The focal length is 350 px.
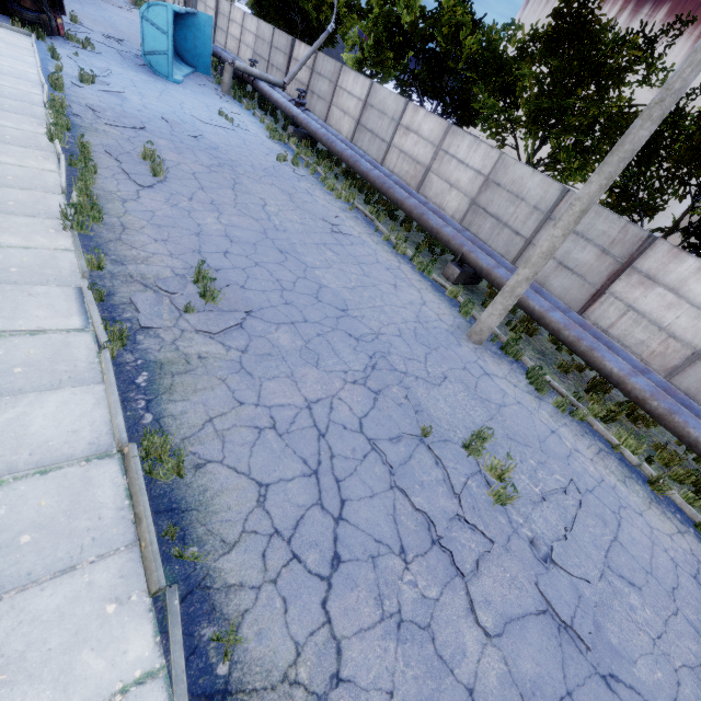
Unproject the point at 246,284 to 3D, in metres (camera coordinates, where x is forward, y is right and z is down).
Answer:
(7.01, -2.07, -1.32)

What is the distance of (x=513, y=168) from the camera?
1243 cm

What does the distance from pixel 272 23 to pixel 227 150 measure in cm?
2572

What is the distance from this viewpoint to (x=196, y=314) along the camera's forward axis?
580cm

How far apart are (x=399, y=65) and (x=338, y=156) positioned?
15.9 metres

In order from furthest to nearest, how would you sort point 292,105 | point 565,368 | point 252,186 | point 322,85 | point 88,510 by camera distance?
point 322,85 > point 292,105 > point 252,186 > point 565,368 > point 88,510

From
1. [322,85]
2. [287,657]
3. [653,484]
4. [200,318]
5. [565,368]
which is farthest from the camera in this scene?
[322,85]

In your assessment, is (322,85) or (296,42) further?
(296,42)

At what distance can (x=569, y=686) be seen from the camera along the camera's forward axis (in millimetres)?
3812

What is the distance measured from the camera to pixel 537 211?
1201 centimetres

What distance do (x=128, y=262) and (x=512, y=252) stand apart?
476 inches

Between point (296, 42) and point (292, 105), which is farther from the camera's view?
point (296, 42)

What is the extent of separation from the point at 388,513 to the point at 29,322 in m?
5.18

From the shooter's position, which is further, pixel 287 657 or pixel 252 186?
pixel 252 186

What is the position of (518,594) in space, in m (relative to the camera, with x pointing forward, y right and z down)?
(4.33, 2.08, 3.01)

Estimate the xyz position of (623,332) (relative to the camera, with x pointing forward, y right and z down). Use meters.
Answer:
(10.62, 8.28, -0.55)

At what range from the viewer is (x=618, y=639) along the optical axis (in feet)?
14.6

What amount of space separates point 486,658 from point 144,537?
3.70m

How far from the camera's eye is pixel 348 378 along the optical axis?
612 centimetres

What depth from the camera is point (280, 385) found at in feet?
17.7

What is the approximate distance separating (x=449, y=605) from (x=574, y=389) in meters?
7.45

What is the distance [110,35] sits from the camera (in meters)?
19.1

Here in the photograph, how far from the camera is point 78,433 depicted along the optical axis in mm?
3719
